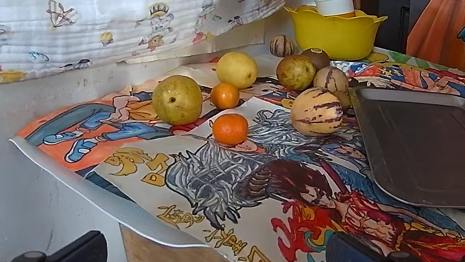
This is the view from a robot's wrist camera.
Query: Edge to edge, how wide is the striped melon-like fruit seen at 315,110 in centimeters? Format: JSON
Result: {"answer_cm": 5.2}
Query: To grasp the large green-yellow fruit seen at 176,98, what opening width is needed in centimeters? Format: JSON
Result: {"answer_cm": 5.2}
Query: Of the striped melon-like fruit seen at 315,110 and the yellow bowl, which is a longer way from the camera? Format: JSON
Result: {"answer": "yellow bowl"}
